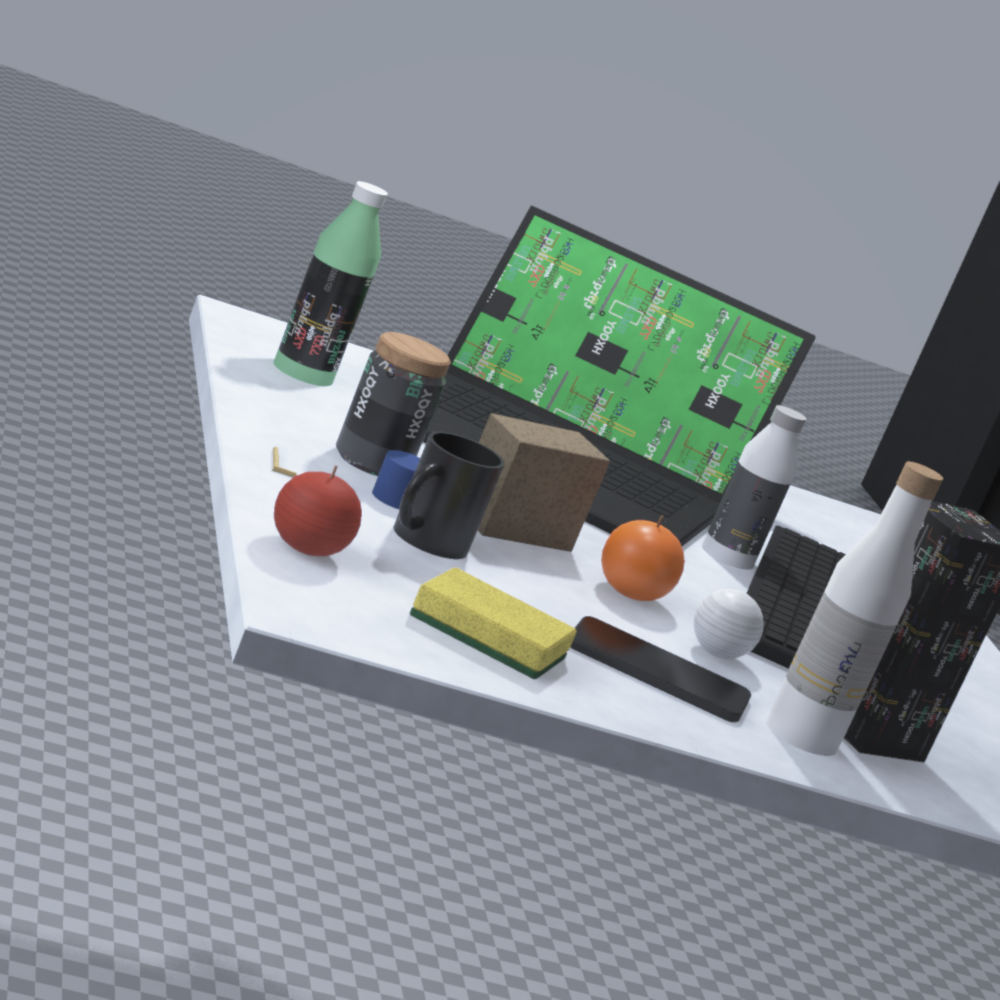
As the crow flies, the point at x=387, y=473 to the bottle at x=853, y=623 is 1.4 ft.
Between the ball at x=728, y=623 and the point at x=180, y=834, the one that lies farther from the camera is the point at x=180, y=834.
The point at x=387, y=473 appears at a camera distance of 6.6 ft.
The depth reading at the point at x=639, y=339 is 7.9 ft.
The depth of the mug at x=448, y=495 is 6.3 ft.
